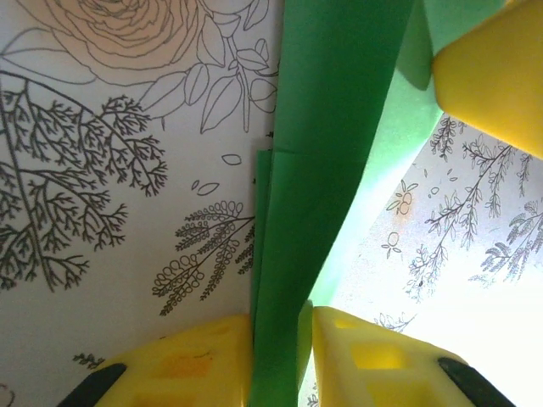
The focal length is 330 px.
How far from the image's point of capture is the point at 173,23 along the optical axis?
79 millimetres

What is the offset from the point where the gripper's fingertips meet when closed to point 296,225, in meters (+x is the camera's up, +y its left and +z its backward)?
(0.028, -0.005, -0.001)

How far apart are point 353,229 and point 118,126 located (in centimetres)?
7.6

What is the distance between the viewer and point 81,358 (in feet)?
0.24

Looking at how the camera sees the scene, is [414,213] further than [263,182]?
Yes

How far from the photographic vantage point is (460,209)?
147mm

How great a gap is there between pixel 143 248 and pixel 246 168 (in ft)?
0.11

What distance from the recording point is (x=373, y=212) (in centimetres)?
11.6

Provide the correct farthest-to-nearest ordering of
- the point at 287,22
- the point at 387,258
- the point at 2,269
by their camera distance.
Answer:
the point at 387,258, the point at 287,22, the point at 2,269

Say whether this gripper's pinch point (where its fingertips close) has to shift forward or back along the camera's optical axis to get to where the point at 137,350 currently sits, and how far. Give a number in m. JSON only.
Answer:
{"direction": "back", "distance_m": 0.024}

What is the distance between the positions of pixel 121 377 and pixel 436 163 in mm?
131

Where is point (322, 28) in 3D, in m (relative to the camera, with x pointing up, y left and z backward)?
(0.049, -0.014, -0.092)

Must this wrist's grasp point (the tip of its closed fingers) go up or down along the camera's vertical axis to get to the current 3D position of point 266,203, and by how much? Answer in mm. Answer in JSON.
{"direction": "up", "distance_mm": 35}

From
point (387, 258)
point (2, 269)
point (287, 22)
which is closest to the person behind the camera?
point (2, 269)

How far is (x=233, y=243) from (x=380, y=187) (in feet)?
0.18

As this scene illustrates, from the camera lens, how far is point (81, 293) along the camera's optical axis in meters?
0.07

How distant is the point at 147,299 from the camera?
79 mm

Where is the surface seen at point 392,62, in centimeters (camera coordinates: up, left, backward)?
(3.9, -3.3, -9.1)

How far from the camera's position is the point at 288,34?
0.302 feet

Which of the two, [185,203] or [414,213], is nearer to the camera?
[185,203]

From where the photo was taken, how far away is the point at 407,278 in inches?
5.15

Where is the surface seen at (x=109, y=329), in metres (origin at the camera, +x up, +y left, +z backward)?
(-0.029, 0.038, -0.075)

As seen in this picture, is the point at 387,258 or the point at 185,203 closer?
the point at 185,203

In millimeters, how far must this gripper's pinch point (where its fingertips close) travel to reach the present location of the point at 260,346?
8

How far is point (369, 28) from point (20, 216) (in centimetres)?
9.8

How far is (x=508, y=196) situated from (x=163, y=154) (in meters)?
0.17

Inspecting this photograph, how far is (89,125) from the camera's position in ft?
0.23
